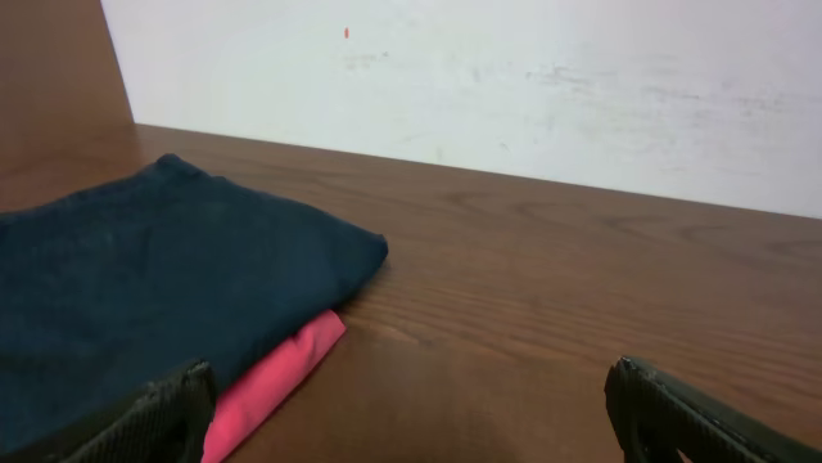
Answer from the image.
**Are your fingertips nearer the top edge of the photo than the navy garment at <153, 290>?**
No.

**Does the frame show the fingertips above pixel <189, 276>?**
No.

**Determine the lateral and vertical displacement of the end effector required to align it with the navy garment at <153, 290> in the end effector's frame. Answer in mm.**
Shift 157 mm left and 70 mm down.

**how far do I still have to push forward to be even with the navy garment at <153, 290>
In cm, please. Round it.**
14 cm from the fingertips.

